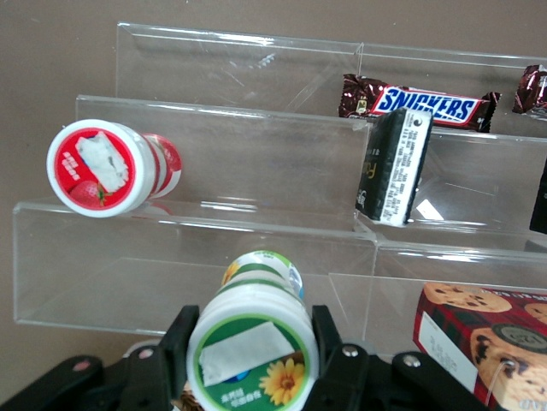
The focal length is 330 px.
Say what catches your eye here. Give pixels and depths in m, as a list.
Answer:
- green gum (254,347): 0.128 m

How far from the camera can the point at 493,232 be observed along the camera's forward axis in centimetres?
30.9

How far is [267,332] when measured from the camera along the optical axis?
5.00 inches

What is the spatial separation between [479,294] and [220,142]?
0.686 ft

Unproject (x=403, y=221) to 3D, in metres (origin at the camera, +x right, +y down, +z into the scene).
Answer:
(0.082, 0.010, 0.215)

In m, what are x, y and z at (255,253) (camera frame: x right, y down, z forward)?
(-0.013, 0.029, 0.203)

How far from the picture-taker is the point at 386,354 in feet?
0.721

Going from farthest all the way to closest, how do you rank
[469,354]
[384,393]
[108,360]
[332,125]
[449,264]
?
1. [108,360]
2. [332,125]
3. [449,264]
4. [469,354]
5. [384,393]

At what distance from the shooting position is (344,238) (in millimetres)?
211

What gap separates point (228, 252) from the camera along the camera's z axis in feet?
0.695

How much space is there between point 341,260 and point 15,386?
42.4 cm

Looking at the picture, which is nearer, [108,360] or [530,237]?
[530,237]

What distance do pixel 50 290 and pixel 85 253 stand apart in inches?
1.40

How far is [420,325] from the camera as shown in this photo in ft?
0.671

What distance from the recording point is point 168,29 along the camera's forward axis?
0.333 meters

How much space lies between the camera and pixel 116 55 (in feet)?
1.104

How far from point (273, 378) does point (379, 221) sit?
0.125m

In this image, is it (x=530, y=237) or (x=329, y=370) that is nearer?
(x=329, y=370)
